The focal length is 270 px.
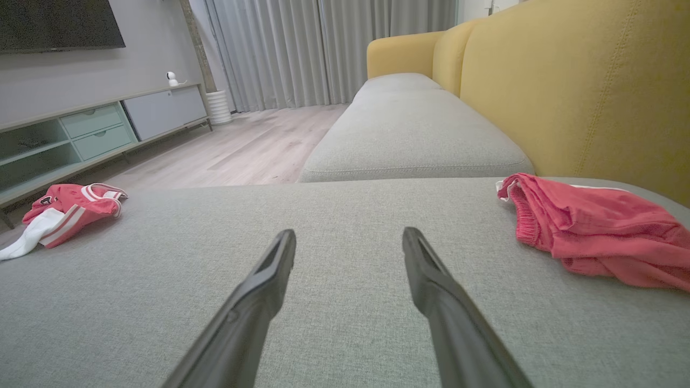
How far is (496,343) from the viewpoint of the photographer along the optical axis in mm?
60

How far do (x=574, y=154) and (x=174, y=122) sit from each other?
287.6 centimetres

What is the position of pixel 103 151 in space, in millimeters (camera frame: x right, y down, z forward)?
(-1710, -456, 1815)

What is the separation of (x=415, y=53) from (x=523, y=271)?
2.71 meters

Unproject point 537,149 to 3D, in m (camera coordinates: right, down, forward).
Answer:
(0.436, -0.151, 0.594)

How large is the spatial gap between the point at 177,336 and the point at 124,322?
65 mm

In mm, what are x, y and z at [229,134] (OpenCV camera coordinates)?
(-1175, -825, 2666)

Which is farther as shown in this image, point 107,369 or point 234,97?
point 234,97

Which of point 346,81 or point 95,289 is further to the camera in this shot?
point 346,81

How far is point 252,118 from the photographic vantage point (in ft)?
10.88

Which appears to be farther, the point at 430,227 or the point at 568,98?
the point at 568,98

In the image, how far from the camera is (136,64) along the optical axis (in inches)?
91.48

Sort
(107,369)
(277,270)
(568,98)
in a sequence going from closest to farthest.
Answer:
(277,270) < (107,369) < (568,98)

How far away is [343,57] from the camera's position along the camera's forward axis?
3.34 metres

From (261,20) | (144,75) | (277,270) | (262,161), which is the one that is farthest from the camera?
(261,20)

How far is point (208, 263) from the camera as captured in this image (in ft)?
0.95

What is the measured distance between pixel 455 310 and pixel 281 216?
312 mm

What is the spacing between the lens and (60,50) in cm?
171.3

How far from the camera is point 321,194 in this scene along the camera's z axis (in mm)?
414

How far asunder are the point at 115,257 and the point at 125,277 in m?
0.06

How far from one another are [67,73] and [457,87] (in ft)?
8.85

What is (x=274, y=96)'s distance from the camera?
3740mm

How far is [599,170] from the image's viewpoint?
1.573 ft
